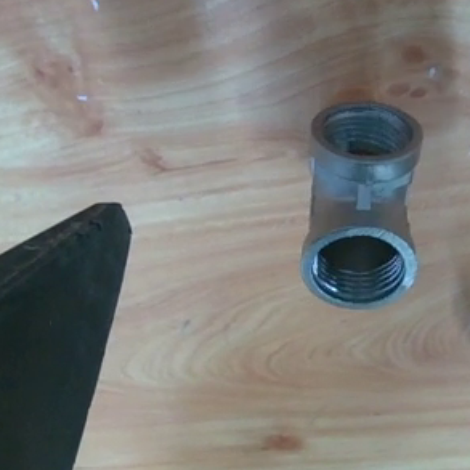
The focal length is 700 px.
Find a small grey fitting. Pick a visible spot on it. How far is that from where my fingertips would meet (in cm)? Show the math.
Where the fingertips would meet: pixel (326, 226), depth ≈ 14.9 cm
Small grey fitting: pixel (358, 265), depth ≈ 15.8 cm
Ahead = object depth − fingertip depth = 15.8 − 14.9 = 0.9 cm
Right of the fingertips ≈ 0.7 cm
Down from the fingertips ≈ 1.0 cm
Distance = √(ahead² + right² + down²) = √(0.9² + 0.7² + 1.0²) = 1.5 cm
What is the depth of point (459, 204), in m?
0.20
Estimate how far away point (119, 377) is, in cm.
25.3
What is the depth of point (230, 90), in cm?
18.2
